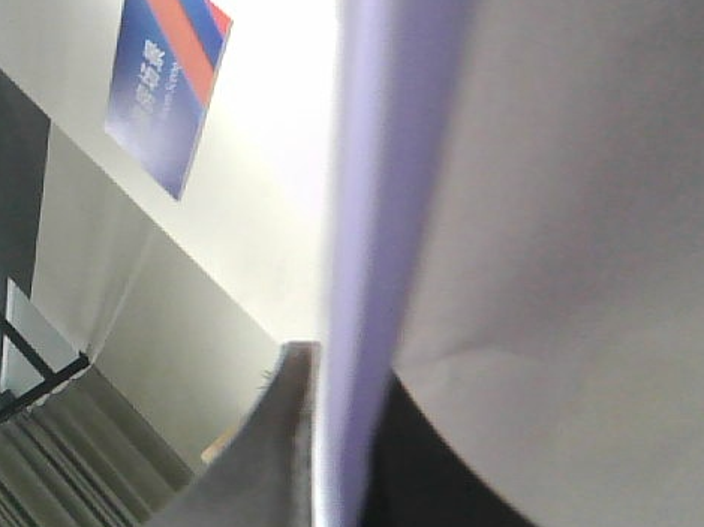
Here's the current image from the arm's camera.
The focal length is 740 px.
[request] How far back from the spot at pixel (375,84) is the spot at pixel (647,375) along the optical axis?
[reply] About 7.5 centimetres.
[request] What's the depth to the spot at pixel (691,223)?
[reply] 26.0 centimetres from the camera.
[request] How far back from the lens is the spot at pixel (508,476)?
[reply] Somewhere near 39.7 centimetres.
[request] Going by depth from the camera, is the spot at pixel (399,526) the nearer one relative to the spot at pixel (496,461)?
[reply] yes
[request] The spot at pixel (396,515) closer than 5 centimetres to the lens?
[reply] no
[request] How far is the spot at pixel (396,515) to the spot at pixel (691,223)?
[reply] About 21.8 centimetres apart.
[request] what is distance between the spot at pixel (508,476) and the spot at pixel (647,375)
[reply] Roughly 12.0 centimetres in a straight line.
